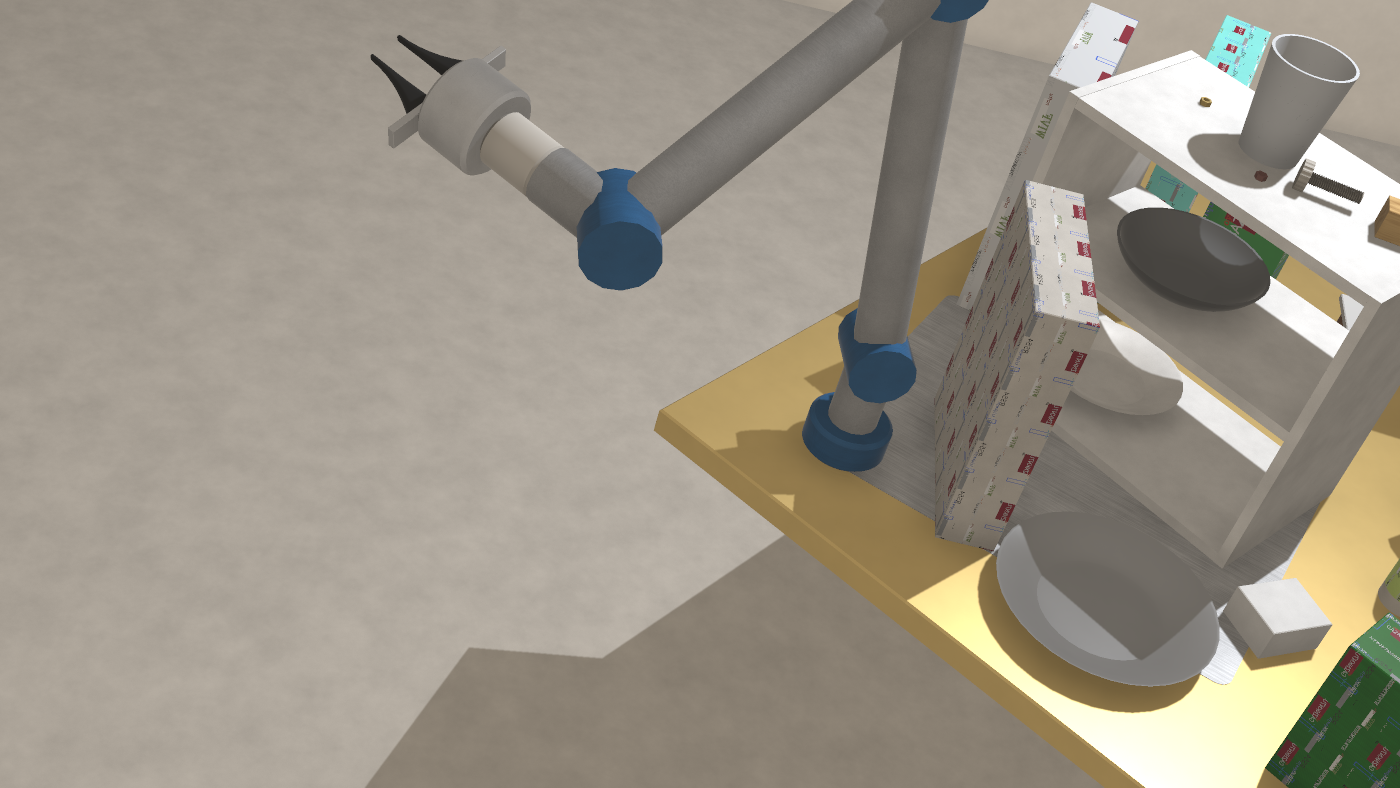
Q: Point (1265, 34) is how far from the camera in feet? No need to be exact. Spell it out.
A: Six feet
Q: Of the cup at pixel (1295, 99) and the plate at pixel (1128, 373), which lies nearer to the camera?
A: The cup
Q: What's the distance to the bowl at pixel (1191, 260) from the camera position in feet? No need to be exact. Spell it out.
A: Six feet
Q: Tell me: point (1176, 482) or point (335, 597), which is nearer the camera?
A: Point (1176, 482)
